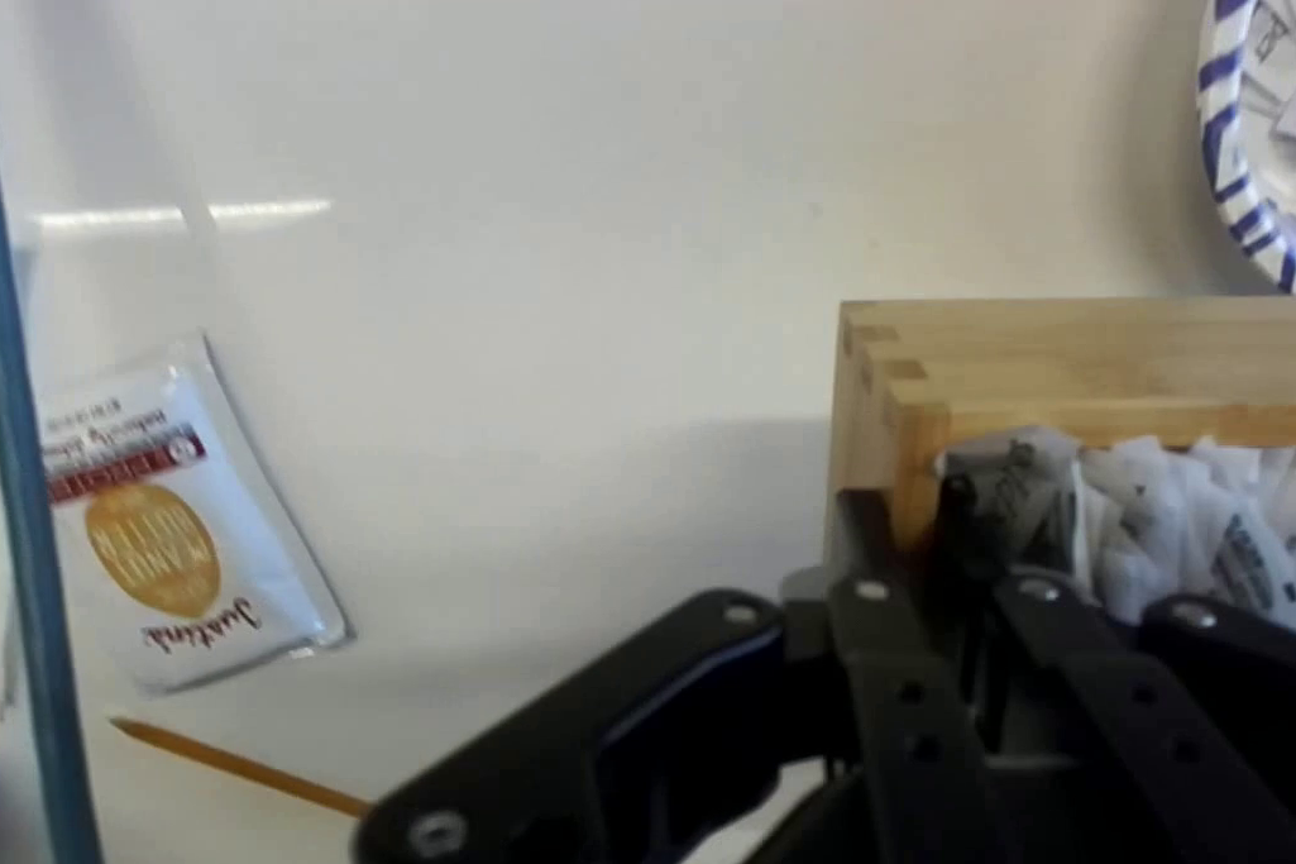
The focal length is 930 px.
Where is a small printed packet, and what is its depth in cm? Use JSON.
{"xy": [168, 509], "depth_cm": 28.8}
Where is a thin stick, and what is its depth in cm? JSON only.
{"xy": [249, 771], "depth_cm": 33.3}
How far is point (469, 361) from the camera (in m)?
0.28
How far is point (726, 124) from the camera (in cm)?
26.7
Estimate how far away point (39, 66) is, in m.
0.25
